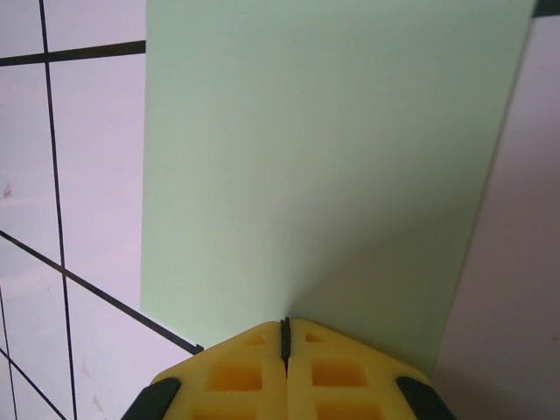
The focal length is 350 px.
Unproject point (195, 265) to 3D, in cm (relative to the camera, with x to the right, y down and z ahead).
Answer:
(-2.8, 1.7, 11.4)

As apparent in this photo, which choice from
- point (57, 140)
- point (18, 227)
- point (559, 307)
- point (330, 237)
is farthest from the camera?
point (18, 227)

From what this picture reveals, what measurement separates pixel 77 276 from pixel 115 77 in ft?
0.322

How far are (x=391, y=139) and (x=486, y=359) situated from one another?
0.156 ft

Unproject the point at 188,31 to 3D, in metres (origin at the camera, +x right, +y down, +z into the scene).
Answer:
(-0.026, -0.053, 0.099)

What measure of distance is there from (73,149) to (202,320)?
0.314ft

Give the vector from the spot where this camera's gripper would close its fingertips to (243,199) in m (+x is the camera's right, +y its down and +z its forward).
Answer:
(-0.012, -0.038, 0.004)

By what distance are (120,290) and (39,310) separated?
0.097 m

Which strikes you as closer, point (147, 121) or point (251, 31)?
point (251, 31)

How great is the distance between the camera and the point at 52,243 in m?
0.175

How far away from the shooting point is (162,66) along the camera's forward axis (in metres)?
0.107

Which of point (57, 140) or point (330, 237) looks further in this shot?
point (57, 140)

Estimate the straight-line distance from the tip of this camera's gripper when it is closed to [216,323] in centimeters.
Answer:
3.0

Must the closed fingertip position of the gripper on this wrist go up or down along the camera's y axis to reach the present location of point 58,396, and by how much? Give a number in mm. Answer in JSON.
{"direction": "down", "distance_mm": 76}

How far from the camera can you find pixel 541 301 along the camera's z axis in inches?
2.40

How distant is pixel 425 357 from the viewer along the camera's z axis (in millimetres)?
74

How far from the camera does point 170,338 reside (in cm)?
12.8

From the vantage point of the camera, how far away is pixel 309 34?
0.078 metres

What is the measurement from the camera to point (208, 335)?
0.115 metres

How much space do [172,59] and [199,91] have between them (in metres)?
0.015

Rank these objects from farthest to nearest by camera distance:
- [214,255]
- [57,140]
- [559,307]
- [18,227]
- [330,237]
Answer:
[18,227], [57,140], [214,255], [330,237], [559,307]

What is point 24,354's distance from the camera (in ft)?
0.752

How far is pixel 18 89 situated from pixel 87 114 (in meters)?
0.066

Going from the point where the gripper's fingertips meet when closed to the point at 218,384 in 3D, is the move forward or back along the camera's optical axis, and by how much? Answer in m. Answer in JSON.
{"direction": "back", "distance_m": 0.022}

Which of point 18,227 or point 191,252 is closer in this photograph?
point 191,252

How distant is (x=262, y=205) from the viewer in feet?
0.306

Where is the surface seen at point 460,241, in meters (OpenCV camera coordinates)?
(0.035, 0.005, 0.067)
